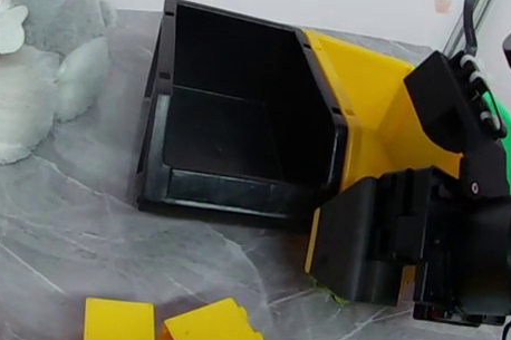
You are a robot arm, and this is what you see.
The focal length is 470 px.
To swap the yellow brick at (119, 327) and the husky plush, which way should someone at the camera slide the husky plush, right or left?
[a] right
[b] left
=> a
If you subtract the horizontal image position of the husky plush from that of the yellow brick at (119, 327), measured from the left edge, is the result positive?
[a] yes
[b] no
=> a
